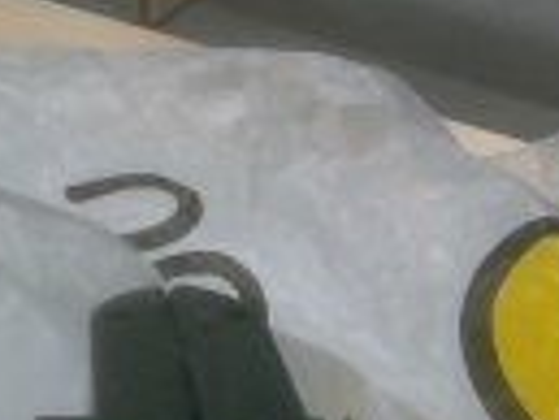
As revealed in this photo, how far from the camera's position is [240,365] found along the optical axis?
9.2cm

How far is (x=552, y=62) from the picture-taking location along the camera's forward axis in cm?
201.7

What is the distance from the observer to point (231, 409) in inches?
3.24

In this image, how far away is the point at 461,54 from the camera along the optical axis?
1995 millimetres

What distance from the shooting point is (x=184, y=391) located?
87mm

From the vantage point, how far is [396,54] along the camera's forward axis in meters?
1.965

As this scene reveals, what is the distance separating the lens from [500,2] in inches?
86.30

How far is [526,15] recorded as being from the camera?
2158 millimetres

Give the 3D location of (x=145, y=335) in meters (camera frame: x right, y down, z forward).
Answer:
(-0.014, 0.013, 0.099)

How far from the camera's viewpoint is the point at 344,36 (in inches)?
78.75

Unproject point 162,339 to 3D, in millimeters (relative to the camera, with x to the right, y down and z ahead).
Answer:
(-12, 13, 97)
